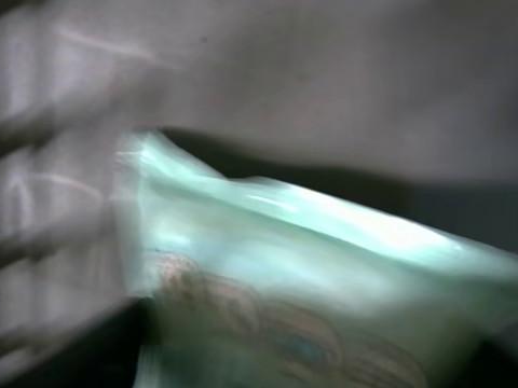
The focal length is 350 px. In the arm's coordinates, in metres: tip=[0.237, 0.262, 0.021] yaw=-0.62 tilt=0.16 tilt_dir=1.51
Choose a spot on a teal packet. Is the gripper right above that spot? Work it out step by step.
Teal packet: pixel (311, 292)
Where the gripper would land: (275, 318)
Error right in the picture ≈ 0.009 m
Error up in the picture ≈ 0.015 m
Picture right, in the arm's axes = (cos(yaw), sin(yaw)) = (cos(-0.62), sin(-0.62)) = (0.814, -0.581)
Picture up, in the arm's axes = (-sin(yaw), cos(yaw)) = (0.581, 0.814)
Move = error right · picture right + error up · picture up = 0.009 · (0.814, -0.581) + 0.015 · (0.581, 0.814) = (0.016, 0.007) m
Target = tip + move = (0.237, 0.262) + (0.016, 0.007) = (0.253, 0.269) m
Length of the move = √(0.016² + 0.007²) = 0.017 m
Lined up (within 0.02 m)? 0.017 < 0.02, so yes
